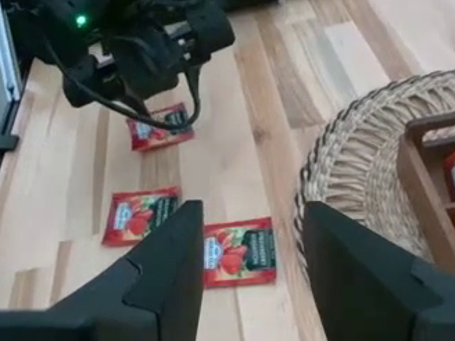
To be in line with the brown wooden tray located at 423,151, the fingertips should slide 18.4 cm right.
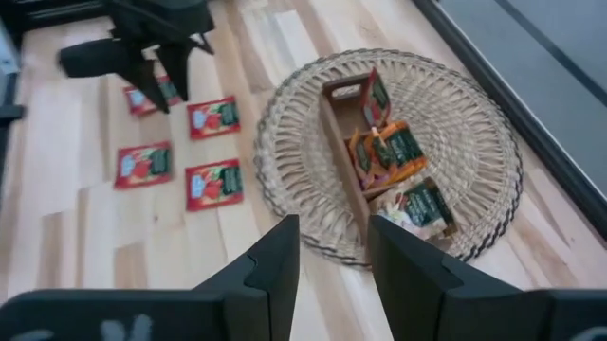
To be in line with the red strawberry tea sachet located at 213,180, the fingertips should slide 13.3 cm left.
